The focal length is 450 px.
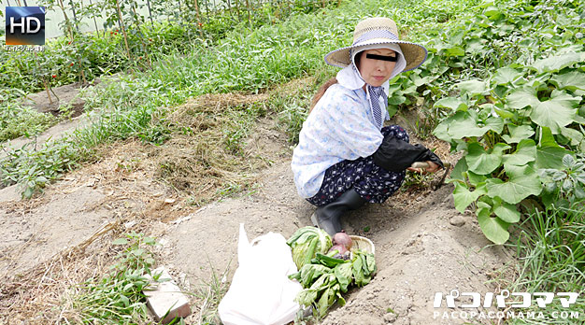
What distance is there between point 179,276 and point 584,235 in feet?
6.57

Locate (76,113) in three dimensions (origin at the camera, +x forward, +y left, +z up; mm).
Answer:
(5078, 2459, 558)

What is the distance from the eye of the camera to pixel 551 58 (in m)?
2.55

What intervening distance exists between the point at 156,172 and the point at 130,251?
1.05 metres

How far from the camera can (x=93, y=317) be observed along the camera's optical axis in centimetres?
207

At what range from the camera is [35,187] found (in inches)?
128

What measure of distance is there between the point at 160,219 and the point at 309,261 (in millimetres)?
1180

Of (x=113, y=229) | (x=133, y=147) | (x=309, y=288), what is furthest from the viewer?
(x=133, y=147)

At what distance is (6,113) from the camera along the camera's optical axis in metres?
4.72

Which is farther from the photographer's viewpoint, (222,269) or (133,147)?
(133,147)

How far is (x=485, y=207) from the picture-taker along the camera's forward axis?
2.12m

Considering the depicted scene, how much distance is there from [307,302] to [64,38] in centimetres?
627

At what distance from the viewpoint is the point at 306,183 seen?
2717mm

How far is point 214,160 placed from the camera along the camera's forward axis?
3.51m

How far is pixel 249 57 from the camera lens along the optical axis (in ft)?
15.3

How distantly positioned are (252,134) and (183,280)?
1.66 m

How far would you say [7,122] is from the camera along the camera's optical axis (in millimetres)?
4746

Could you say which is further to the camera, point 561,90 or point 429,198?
point 429,198

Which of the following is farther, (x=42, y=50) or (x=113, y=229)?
(x=42, y=50)

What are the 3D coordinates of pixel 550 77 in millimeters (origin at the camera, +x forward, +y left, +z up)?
(2463, -1424, 466)

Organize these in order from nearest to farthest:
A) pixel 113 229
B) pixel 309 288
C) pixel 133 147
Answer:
pixel 309 288 < pixel 113 229 < pixel 133 147

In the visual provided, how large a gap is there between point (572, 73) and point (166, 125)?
2.99 metres

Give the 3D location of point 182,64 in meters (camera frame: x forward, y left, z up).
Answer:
(4.92, 1.21, 1.07)
